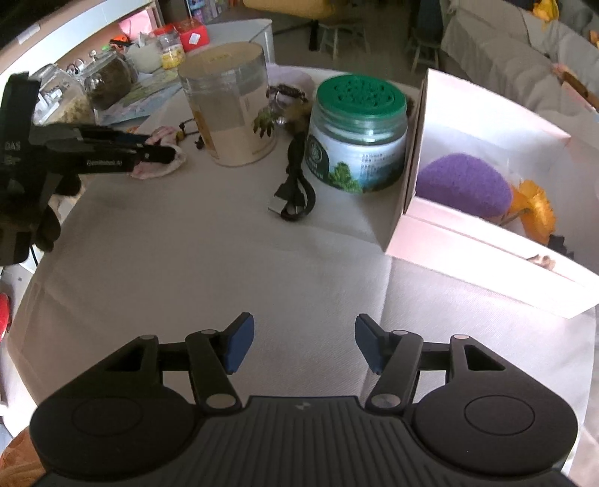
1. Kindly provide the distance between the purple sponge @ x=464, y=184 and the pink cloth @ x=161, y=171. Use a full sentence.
Going straight from the purple sponge @ x=464, y=184 to the pink cloth @ x=161, y=171 covers 11.0 inches.
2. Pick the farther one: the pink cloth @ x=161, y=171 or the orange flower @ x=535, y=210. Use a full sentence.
From the camera's viewpoint, the farther of the pink cloth @ x=161, y=171 and the orange flower @ x=535, y=210 is the pink cloth.
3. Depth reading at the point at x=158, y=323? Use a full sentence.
Along the camera's viewing axis, the point at x=158, y=323 is 7.4 inches out.
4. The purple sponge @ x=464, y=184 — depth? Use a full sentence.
The camera sees the purple sponge @ x=464, y=184 at a depth of 7.4 inches.
